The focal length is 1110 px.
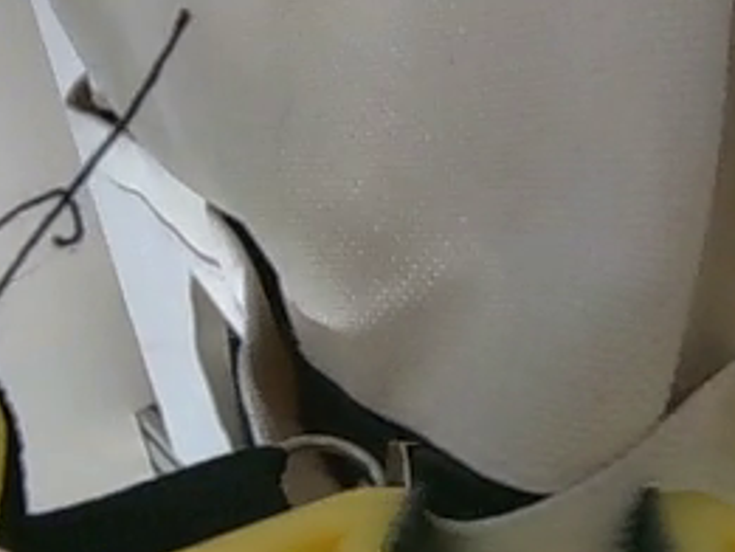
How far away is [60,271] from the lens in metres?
0.791

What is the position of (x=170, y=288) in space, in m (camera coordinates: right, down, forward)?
(-0.103, 0.005, 0.612)

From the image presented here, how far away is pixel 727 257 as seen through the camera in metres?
0.108

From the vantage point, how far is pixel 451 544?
3.56 inches

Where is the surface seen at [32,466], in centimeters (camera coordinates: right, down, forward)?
(-22.8, 12.8, 82.1)

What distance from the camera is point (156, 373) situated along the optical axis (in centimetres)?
73.4

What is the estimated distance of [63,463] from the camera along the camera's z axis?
828mm

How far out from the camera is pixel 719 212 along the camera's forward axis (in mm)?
107

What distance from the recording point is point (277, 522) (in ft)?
0.286

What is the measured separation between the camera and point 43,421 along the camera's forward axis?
0.814m

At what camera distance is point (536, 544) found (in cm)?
8.9
